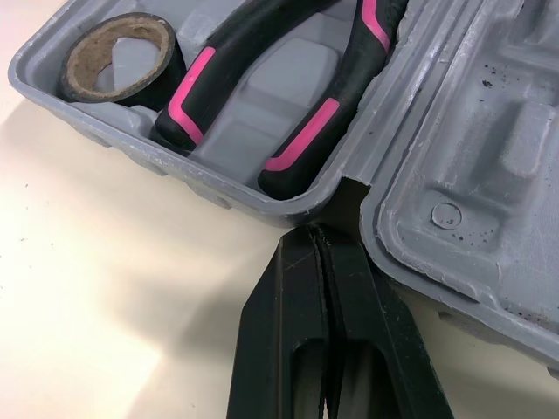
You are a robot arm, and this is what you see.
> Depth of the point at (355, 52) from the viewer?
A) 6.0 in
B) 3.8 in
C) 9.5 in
B
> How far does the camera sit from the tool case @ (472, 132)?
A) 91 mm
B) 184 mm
A
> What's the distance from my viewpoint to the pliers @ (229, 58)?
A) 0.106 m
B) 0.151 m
A
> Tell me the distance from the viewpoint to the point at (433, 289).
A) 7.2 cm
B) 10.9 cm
A
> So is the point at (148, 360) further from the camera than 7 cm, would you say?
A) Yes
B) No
A
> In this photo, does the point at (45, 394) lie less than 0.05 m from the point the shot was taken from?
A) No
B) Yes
A
